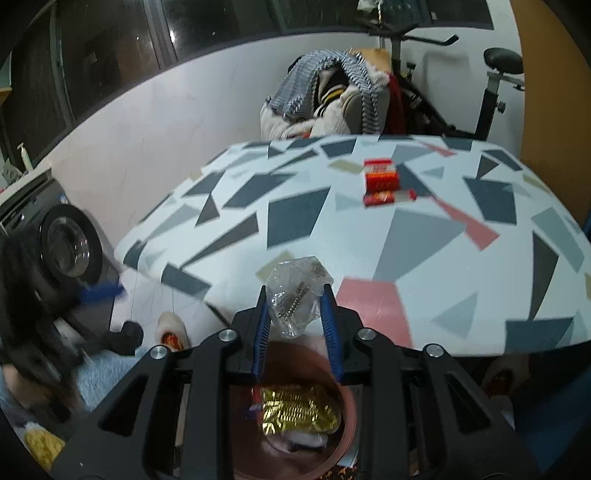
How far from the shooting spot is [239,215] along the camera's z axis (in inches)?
15.52

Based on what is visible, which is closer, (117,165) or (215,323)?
(215,323)

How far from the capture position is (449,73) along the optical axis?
0.819 meters

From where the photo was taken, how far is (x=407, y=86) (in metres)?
0.913

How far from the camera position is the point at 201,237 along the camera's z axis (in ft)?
1.206

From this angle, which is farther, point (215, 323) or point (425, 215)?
point (215, 323)

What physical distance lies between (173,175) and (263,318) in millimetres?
1319

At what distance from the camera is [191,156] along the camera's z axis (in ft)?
3.736

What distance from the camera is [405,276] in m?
0.217

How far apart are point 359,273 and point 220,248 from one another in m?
0.207

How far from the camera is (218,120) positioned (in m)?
1.092

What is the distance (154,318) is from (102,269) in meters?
0.573

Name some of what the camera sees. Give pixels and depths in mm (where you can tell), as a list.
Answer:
- table [406, 240]: 255 mm
- clear plastic bag [295, 291]

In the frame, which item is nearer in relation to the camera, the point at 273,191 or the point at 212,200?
the point at 273,191

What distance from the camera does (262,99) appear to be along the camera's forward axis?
1123 mm

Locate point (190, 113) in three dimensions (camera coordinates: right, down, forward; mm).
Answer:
(-570, -665, 1006)

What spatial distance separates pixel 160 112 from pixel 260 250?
45.10 inches

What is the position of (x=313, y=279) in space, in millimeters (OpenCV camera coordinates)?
(9, 23, 119)
